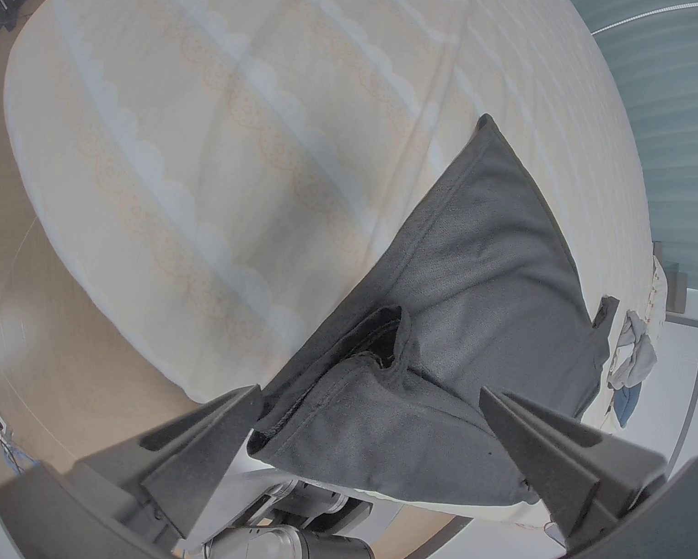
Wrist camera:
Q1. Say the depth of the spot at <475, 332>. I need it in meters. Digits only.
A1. 0.170

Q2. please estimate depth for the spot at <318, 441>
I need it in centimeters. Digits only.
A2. 14.0

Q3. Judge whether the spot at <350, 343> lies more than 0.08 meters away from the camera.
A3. Yes

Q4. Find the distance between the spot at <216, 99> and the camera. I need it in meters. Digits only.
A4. 0.100

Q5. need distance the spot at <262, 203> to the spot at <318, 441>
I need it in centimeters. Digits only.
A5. 15.0

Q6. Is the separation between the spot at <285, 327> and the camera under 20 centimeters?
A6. Yes

